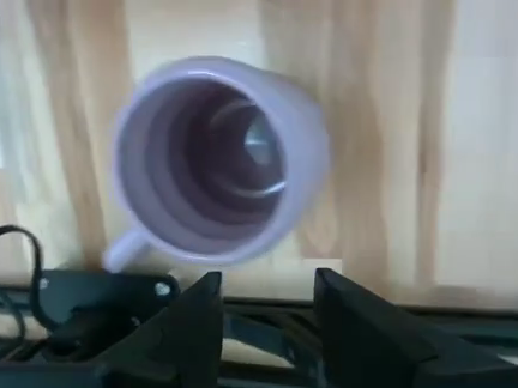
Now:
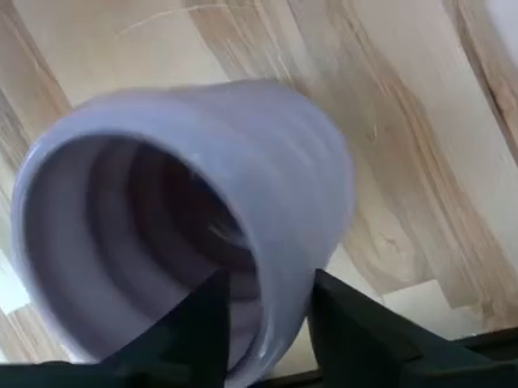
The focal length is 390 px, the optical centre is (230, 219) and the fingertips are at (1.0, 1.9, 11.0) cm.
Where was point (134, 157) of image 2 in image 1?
[195, 105]
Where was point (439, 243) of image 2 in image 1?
[353, 237]
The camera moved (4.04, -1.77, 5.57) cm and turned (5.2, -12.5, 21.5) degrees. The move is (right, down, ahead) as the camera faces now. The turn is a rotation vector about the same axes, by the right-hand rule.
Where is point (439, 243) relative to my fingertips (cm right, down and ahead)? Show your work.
Match in image 1: (353, 237)
Lens distortion: small
Corrected for the turn = (353, 237) rotated by (-5.2, 12.5, -21.5) degrees = (458, 207)
Parallax in y = 207 - 243 = -36 px
Pixels from centre = 207 - 219 = -12 px
Depth = (focal length · move down - pixels from centre · move ahead) / parallax = (390 · (-1.77) - (-12) · 5.57) / (-36) = (-690.3 - (-66.84)) / (-36) = -623.46 / (-36) = 17.3 cm
Right of the camera = (x - centre x) · depth / focal length = (439 - 230) · 17.3 / 390 = 9.3 cm
Down from the camera = (y - centre y) · depth / focal length = (243 - 219) · 17.3 / 390 = 1.1 cm
Offset = (right, down, depth) - fingertips = (9.3, 1.1, 17.3) - (1.0, 1.9, 11.0) = (8.3, -0.8, 6.3) cm
Between the fingers? no
